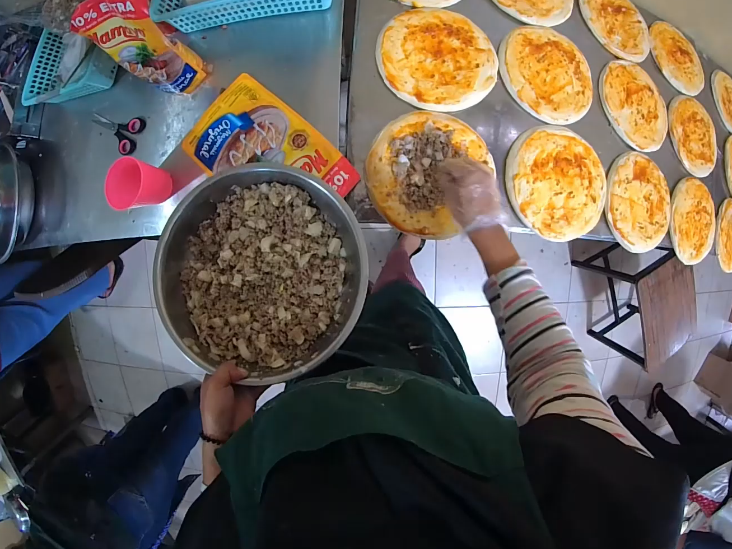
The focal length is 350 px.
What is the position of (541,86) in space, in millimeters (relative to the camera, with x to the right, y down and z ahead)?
(298, -330, 476)

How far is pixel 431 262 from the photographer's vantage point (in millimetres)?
1230

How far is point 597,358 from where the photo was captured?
1295 mm

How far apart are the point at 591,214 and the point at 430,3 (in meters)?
0.468

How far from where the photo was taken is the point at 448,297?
1.289 metres

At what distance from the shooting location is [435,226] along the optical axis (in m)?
0.519

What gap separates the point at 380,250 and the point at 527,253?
57.0 cm

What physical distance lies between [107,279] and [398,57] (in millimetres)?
1353

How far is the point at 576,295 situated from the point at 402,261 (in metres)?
0.810

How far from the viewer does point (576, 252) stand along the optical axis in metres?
1.227

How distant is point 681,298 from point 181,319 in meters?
1.347

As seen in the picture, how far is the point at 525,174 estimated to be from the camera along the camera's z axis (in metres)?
0.501

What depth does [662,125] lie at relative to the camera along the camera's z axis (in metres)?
0.475

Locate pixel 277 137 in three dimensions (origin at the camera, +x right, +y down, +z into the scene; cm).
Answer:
(-13.3, -20.2, 46.9)

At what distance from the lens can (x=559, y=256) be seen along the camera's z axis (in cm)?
123.0

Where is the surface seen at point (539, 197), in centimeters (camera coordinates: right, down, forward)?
(28.5, -12.9, 51.0)

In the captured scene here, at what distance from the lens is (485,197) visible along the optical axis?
0.410 metres

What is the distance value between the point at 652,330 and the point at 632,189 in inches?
25.28
